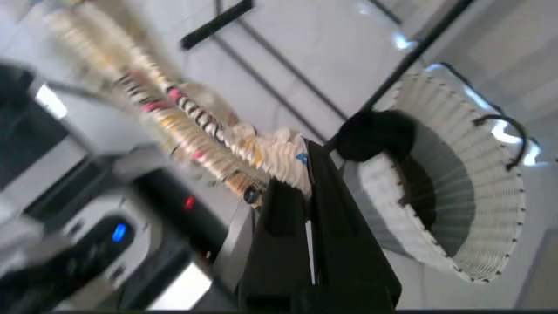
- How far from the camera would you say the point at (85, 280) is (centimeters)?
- 44.7cm.
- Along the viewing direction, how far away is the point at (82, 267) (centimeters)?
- 44.7cm.
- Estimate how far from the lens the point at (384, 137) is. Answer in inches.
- 24.7in.
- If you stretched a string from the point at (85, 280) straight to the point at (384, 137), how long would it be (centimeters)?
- 62.3cm.
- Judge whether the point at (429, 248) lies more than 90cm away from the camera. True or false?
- False.
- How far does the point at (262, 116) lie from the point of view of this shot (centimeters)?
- 113.6cm.
